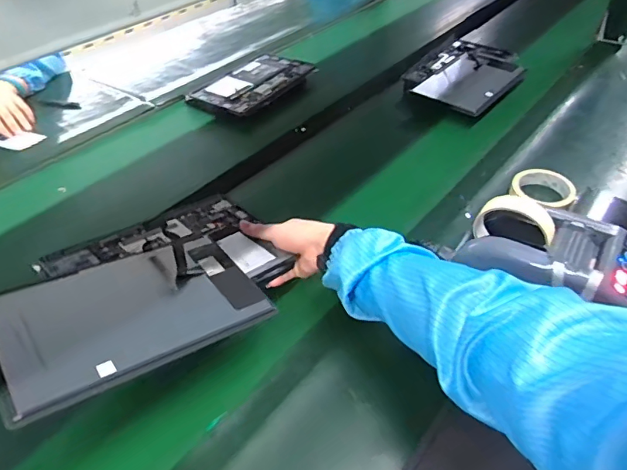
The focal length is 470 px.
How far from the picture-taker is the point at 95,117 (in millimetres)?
1032

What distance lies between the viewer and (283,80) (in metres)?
1.050

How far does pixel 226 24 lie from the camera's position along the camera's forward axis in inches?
55.58

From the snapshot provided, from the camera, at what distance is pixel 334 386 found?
1.747ft

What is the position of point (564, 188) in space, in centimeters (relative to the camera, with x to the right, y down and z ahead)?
(40.7, -7.6, 73.9)

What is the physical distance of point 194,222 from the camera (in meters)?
0.628

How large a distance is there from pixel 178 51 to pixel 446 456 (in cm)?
129.2

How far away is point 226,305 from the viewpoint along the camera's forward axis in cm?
50.0

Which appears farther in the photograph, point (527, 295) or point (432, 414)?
point (432, 414)

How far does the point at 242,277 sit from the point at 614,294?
0.390 m

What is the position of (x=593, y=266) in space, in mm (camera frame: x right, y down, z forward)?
(298, 33, 484)

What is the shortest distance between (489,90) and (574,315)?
0.760 metres

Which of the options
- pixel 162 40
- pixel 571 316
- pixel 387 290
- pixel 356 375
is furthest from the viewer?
pixel 162 40

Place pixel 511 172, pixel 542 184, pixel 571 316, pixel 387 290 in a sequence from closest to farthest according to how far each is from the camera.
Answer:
pixel 571 316 < pixel 387 290 < pixel 542 184 < pixel 511 172

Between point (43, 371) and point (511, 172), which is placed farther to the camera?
point (511, 172)

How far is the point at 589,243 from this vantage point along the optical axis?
506mm

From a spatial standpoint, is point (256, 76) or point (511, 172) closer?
point (511, 172)

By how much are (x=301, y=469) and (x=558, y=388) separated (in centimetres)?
29.2

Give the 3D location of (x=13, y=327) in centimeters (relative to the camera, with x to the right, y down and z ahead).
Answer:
(-27.1, 8.4, 43.5)

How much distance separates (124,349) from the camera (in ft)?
1.428

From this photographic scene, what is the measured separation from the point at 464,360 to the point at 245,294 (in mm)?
246

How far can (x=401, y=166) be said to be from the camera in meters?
0.767

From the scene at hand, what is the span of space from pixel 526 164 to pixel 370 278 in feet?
1.703
